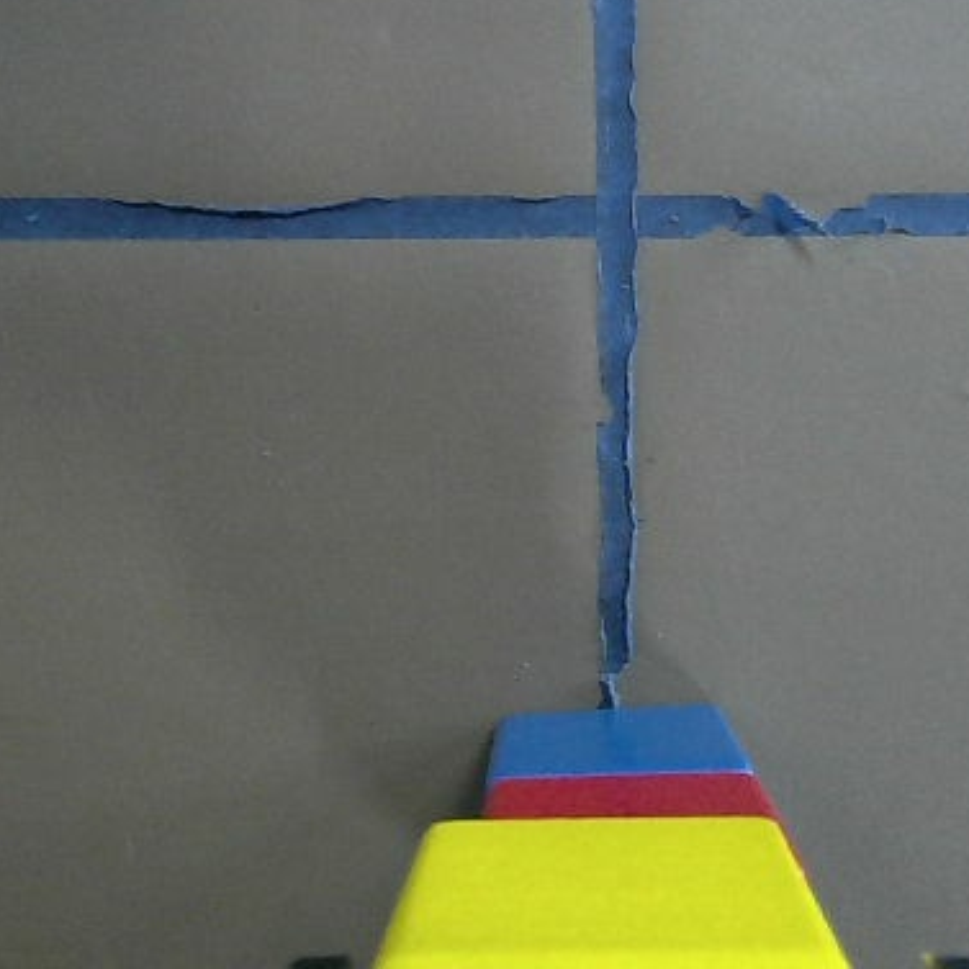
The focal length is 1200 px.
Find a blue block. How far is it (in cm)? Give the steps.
Location: (648, 726)
Opposite edges: (495, 751), (734, 737)
Span in pixels = sqrt((734 - 495)**2 + (751 - 737)**2) = 239 px
True span ~ 4.8 cm
Distance = focal length * true span / span in pixels = 1200 * 4.8 / 239 = 24.1 cm
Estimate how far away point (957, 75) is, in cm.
27.9
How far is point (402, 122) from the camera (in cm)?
27.7
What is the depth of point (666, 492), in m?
0.27
